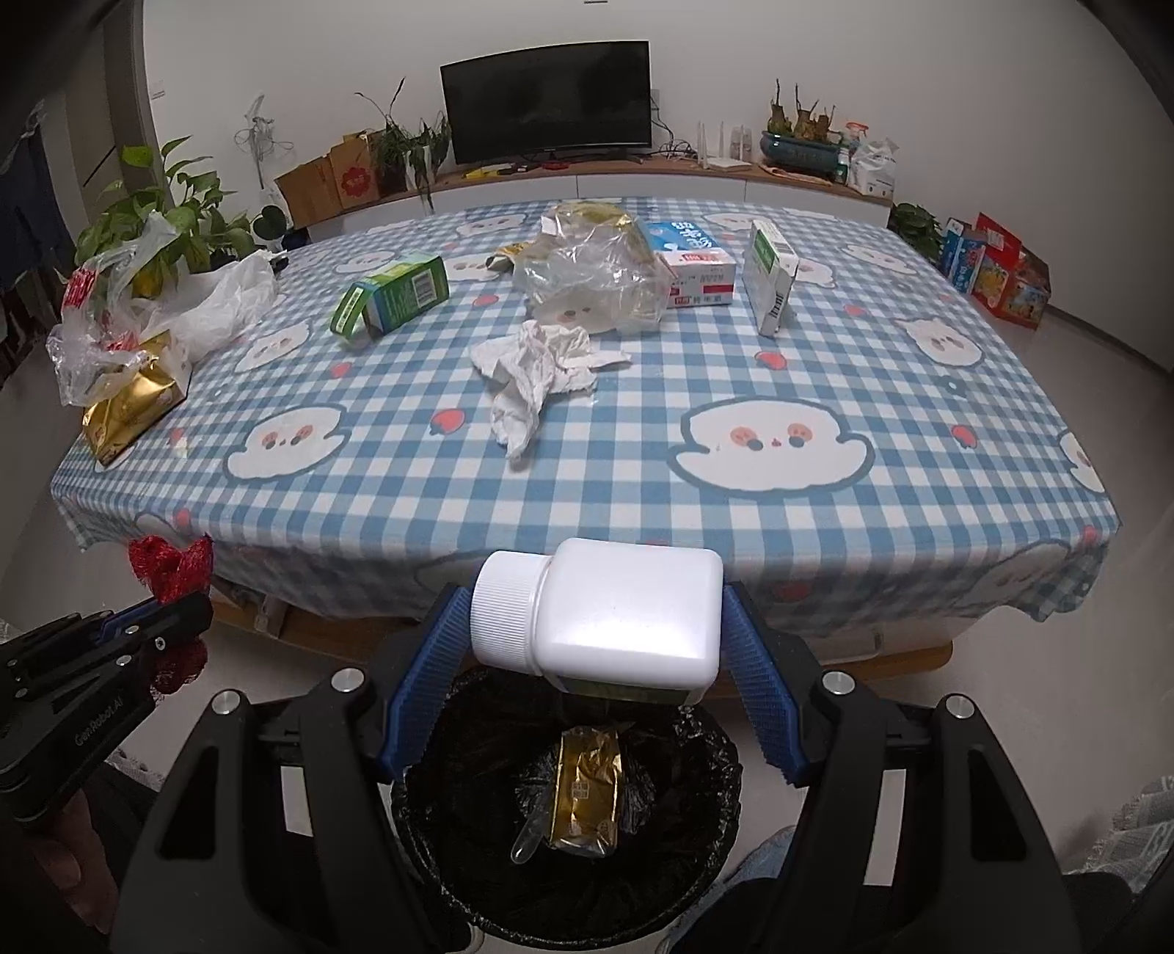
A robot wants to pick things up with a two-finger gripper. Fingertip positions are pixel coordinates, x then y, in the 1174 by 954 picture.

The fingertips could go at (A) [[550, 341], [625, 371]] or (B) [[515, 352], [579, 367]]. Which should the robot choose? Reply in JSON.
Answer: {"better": "B", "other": "blocked"}

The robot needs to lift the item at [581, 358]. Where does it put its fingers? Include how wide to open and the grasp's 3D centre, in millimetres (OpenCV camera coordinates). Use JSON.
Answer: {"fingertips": [[483, 390], [564, 426]], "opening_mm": 66, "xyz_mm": [-47, -43, 264]}

